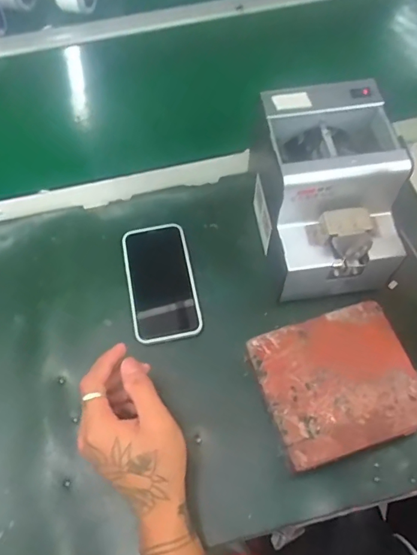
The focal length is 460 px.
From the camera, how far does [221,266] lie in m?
0.551

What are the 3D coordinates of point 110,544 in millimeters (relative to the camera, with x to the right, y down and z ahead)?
(-89, 244, 415)

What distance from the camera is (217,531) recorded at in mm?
413

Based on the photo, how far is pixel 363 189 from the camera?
0.448m

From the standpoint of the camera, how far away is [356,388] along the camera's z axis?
0.436m

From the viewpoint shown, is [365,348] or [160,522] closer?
[160,522]

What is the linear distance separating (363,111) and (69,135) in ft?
2.235

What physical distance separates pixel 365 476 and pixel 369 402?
0.074m

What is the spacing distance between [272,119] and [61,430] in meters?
0.376

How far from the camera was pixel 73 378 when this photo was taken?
0.487 meters

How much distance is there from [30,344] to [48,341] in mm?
20

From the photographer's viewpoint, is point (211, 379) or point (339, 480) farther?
point (211, 379)

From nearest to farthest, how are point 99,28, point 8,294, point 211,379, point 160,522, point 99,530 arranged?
point 160,522 < point 99,530 < point 211,379 < point 8,294 < point 99,28

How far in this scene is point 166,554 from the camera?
1.203 ft

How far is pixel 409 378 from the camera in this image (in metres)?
0.437

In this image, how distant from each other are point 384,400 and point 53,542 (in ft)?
1.092

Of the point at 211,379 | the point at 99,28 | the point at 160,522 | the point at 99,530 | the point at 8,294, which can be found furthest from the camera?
the point at 99,28

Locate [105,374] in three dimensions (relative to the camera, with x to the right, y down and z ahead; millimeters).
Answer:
(-90, 85, 402)

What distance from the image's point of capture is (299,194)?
43.7cm

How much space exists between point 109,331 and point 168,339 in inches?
2.65

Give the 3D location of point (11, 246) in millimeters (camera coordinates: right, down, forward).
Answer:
(-238, -37, 550)

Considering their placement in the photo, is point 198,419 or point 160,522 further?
point 198,419

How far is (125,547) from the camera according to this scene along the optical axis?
412 mm
